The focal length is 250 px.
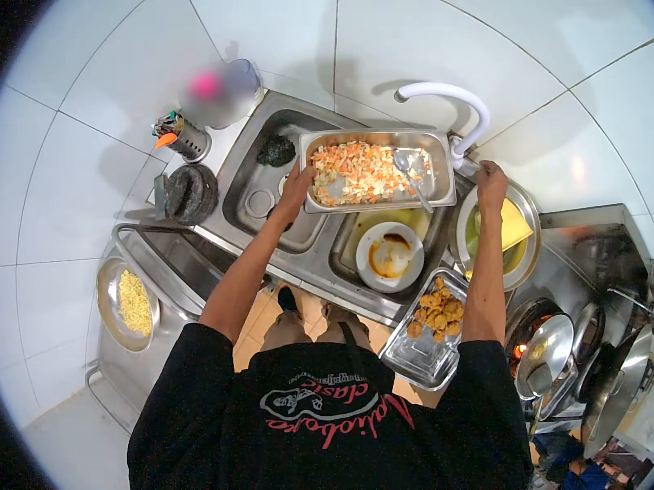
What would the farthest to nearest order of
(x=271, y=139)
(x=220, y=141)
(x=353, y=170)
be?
(x=271, y=139)
(x=220, y=141)
(x=353, y=170)

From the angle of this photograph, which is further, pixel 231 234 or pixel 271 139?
pixel 271 139

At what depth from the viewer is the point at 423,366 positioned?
0.686 m

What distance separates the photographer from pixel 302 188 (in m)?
0.462

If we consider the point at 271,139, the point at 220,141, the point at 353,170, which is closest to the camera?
the point at 353,170

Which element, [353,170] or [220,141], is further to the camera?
[220,141]

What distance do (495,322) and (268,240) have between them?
0.400m

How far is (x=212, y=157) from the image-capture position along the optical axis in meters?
0.709

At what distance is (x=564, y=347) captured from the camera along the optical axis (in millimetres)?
553

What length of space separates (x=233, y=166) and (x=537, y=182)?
0.900 metres

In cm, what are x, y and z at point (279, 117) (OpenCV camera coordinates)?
(-17.8, -45.3, 80.6)

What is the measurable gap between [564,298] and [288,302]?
1.393 meters

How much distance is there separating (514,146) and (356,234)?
21.92 inches

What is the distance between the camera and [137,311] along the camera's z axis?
0.637 meters

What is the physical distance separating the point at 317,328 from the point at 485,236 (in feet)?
3.888

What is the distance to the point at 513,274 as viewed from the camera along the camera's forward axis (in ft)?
1.786

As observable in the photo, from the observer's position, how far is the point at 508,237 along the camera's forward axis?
543mm

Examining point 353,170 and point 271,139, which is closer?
point 353,170

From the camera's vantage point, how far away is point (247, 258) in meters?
0.395

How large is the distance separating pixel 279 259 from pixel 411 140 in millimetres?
485

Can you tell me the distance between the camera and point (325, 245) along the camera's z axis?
2.356ft

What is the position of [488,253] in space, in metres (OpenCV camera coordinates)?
(0.272, 0.016, 0.363)

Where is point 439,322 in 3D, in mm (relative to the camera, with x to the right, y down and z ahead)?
(324, 230, 656)
